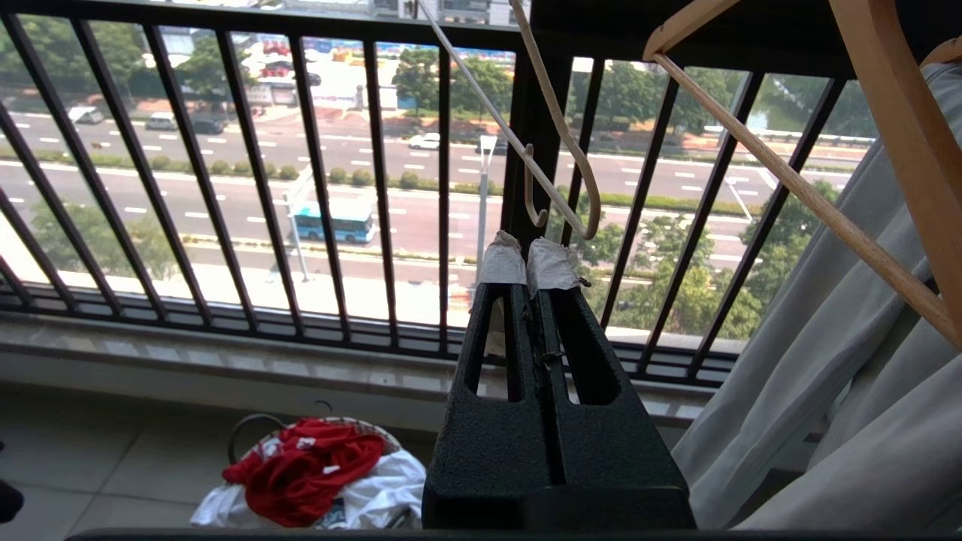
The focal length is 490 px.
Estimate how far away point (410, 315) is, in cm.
126.5
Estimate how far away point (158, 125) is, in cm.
95.4
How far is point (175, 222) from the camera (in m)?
1.12
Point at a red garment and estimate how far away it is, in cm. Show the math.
Location: (291, 491)
Edge pixels: (280, 432), (336, 495)
Size in pixels = sqrt((336 - 280)^2 + (495 - 432)^2) = 84 px
Physical size ≈ 16.8 cm
Depth = focal length * physical size / size in pixels = 490 * 16.8 / 84 = 98.0 cm
